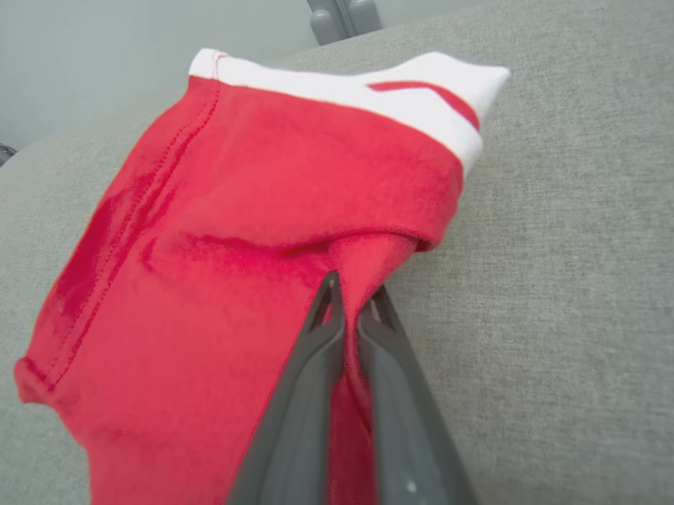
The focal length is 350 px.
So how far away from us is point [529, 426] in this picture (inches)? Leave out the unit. 4.3
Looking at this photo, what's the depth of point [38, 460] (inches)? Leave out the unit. 7.3
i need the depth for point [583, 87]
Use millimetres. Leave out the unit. 157
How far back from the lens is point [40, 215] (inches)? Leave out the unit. 12.2
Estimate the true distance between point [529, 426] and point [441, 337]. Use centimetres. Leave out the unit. 3.8
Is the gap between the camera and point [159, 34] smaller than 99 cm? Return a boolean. True
